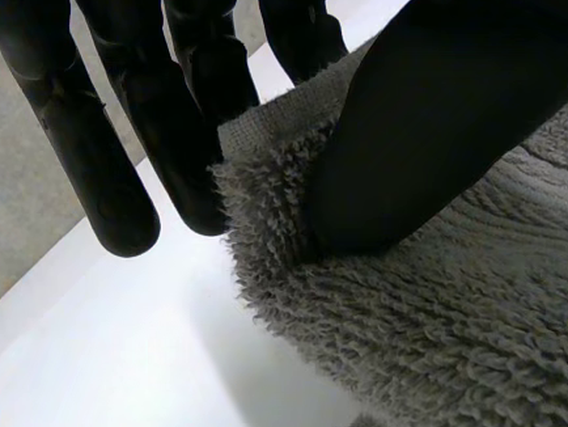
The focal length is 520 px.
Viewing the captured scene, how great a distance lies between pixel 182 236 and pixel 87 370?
0.113 meters

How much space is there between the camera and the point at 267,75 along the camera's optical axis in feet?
1.694

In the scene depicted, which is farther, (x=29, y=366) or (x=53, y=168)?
(x=53, y=168)

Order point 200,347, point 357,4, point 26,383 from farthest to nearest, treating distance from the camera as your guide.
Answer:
1. point 357,4
2. point 26,383
3. point 200,347

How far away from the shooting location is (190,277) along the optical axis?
0.338 metres

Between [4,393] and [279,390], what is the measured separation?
0.264 m

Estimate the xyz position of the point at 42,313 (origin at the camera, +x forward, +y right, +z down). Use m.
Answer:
(0.439, -0.211, 0.088)

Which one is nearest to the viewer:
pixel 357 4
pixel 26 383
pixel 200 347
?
pixel 200 347

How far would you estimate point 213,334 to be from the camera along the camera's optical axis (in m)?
0.282

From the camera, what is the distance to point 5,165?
1.715ft

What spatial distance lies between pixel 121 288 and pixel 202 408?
16.2 centimetres

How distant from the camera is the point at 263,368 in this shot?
0.780ft

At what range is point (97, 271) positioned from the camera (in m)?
0.428

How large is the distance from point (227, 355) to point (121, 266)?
0.178 metres

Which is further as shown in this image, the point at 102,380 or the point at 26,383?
the point at 26,383

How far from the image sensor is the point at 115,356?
324mm

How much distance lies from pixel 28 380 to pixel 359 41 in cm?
38.9

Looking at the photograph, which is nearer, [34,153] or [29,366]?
[29,366]

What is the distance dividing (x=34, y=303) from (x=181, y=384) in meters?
0.268

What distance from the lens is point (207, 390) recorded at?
0.826 feet

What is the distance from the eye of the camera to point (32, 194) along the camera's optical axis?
540 mm

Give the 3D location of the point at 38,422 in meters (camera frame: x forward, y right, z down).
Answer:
(0.321, -0.159, 0.135)

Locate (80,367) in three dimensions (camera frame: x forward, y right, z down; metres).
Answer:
(0.340, -0.138, 0.104)
